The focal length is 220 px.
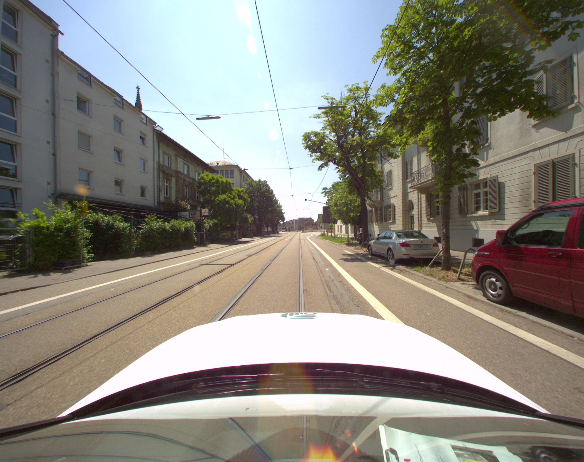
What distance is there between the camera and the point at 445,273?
23.1ft

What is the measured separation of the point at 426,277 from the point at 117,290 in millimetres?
8929

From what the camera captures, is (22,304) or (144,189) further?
(144,189)

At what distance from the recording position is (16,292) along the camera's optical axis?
647cm

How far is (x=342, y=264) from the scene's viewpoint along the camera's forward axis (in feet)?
32.3

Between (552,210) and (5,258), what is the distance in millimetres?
15799

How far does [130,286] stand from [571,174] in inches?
571

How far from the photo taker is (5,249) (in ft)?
30.8

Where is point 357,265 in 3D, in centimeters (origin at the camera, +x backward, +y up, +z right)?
(-940, -153, 263)

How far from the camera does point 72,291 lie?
6.12m

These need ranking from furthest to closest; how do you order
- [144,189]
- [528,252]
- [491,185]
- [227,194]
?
1. [227,194]
2. [144,189]
3. [491,185]
4. [528,252]

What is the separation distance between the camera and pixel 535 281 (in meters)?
3.69

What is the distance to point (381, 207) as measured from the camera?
23659 millimetres

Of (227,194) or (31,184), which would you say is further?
(227,194)

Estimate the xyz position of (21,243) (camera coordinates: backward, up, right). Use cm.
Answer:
(-871, -55, -1093)

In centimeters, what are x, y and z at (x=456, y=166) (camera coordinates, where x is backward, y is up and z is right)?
(-717, 204, 526)

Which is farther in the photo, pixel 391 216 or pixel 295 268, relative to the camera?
pixel 391 216

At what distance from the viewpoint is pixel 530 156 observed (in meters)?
8.72

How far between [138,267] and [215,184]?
75.9ft

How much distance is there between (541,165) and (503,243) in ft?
23.3

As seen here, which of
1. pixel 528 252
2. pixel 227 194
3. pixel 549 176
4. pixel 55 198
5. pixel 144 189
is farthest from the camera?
pixel 227 194

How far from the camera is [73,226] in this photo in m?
10.2

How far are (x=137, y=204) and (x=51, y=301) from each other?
69.3 feet
